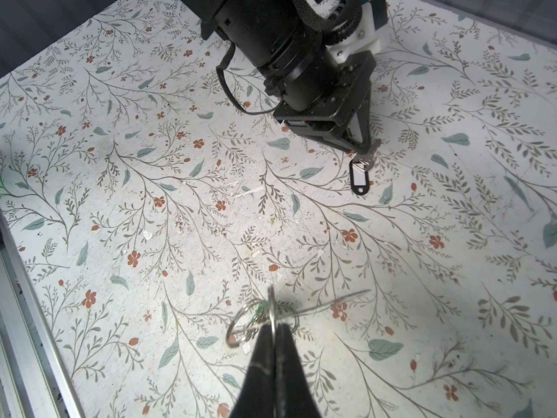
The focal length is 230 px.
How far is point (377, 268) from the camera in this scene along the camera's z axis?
255 mm

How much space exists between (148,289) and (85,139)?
27.2cm

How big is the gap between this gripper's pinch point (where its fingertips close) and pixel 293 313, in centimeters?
16.4

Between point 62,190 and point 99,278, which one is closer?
point 99,278

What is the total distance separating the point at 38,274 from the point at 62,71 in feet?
1.255

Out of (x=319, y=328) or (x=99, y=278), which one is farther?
(x=99, y=278)

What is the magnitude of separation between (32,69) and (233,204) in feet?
1.772

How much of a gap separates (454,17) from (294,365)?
0.525m

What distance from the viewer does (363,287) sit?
25.0cm

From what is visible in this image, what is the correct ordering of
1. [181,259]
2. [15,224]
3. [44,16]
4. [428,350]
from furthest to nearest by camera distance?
1. [44,16]
2. [15,224]
3. [181,259]
4. [428,350]

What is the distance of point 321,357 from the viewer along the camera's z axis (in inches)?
9.14

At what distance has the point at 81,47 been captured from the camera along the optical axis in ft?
1.546

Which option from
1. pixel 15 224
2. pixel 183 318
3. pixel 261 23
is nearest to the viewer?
pixel 261 23

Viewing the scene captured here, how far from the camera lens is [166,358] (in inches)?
9.76

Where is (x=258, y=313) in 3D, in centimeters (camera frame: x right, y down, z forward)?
(-2.2, 10.4, 25.2)

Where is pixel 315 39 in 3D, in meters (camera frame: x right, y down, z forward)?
(0.031, -0.133, 0.194)

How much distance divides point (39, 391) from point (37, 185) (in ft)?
0.867

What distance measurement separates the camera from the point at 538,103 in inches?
11.83

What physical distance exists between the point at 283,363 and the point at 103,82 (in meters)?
0.544

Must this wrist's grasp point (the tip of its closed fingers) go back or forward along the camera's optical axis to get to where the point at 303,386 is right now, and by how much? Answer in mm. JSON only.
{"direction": "back", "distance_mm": 31}

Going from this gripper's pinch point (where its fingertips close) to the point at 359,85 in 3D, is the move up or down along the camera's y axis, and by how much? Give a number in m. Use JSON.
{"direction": "up", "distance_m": 0.150}

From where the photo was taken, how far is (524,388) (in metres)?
0.207

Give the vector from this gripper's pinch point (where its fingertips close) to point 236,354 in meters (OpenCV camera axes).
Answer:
(-0.041, 0.090, 0.146)

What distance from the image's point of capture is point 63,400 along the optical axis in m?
0.247

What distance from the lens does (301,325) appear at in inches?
9.61

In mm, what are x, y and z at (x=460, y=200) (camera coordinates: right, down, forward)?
(207, -10, 270)

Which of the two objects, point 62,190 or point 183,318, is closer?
point 183,318
